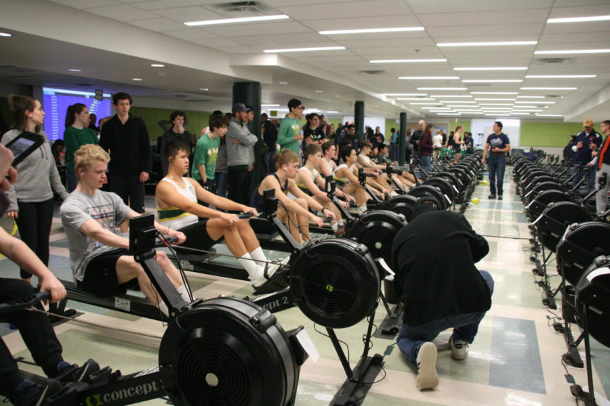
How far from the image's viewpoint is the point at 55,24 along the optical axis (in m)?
4.98

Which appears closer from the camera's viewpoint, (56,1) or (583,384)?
(583,384)

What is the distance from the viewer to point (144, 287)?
2.72 metres

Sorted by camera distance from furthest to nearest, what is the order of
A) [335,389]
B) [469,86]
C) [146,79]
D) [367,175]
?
[469,86] > [146,79] > [367,175] > [335,389]

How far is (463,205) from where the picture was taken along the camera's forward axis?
721 cm

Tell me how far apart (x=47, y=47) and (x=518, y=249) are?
5.87m

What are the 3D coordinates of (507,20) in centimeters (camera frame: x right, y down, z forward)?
(216, -195, 523)

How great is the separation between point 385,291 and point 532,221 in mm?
2696

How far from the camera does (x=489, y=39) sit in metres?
6.23

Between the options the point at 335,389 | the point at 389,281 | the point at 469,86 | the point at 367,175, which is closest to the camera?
the point at 335,389

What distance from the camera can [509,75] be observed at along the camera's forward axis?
9.43 metres

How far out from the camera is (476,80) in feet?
34.2

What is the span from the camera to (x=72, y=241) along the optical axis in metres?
2.77

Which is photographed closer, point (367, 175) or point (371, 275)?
point (371, 275)

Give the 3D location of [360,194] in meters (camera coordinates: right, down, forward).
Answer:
(0.75, -0.11, 6.60)

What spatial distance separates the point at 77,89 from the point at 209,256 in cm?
1234

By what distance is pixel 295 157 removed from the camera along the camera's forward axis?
439cm

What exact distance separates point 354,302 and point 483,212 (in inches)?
249

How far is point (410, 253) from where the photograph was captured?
2494 mm

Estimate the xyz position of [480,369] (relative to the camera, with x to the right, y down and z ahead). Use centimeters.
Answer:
(96, 91, 268)

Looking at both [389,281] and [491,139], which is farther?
[491,139]

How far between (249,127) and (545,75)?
18.7 ft

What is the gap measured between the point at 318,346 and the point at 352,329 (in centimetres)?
34
